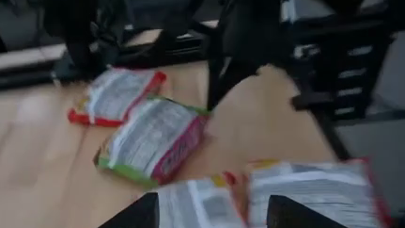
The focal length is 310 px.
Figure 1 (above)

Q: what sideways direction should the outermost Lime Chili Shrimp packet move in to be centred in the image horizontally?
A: right
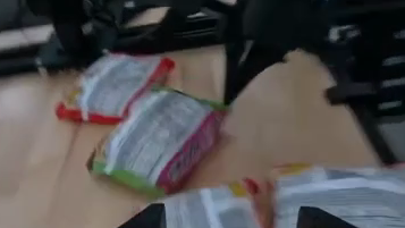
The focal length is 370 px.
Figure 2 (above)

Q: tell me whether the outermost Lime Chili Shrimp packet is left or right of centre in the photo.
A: left
